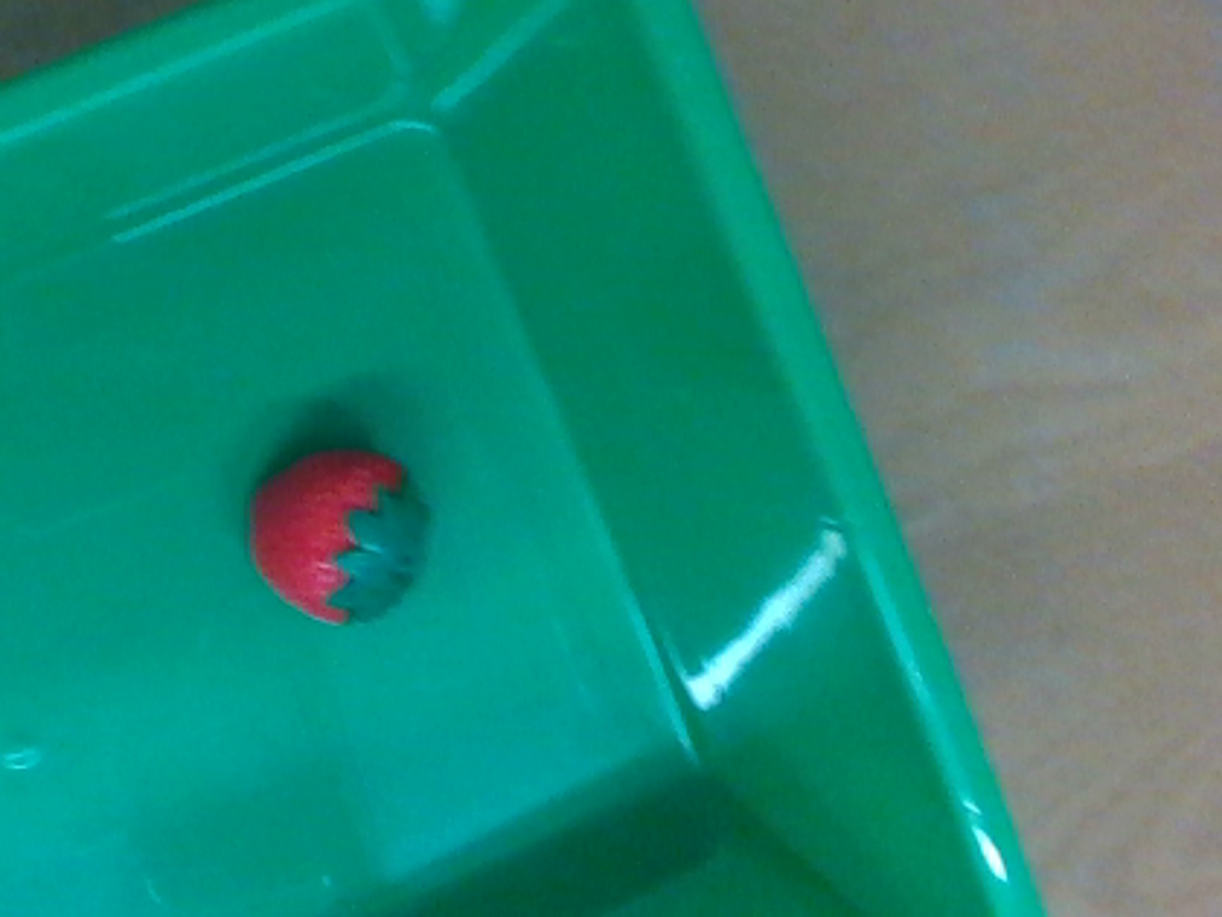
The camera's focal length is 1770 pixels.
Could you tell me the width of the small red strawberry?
The breadth of the small red strawberry is about 1.1 inches.

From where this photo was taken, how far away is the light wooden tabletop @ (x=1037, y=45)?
From the viewpoint of this photo, the light wooden tabletop is 12.3 inches away.

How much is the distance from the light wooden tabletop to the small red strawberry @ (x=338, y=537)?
The real-world distance between the light wooden tabletop and the small red strawberry is approximately 5.9 inches.

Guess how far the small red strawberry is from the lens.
The photo places the small red strawberry at a depth of 11.6 inches.

